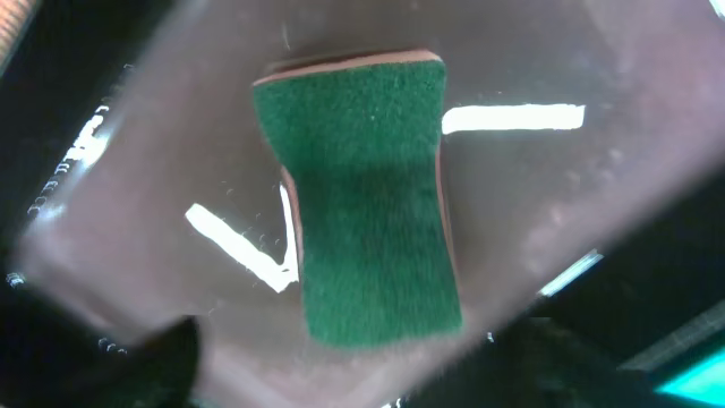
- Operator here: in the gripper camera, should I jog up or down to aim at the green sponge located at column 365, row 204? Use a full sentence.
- In the camera picture, the vertical way to aim at the green sponge located at column 365, row 204 is up.
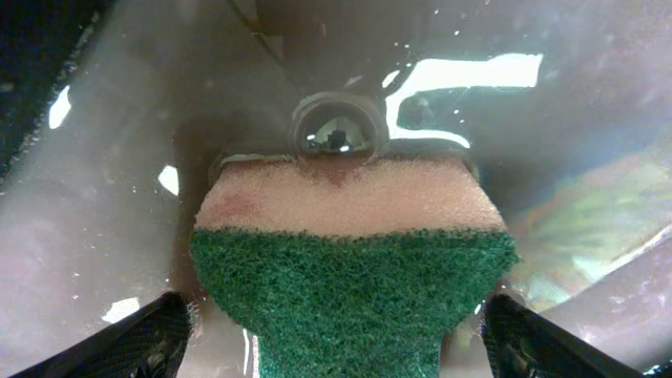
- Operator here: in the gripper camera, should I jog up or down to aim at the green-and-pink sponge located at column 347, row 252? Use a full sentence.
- In the camera picture, the vertical way to aim at the green-and-pink sponge located at column 347, row 252 is up.
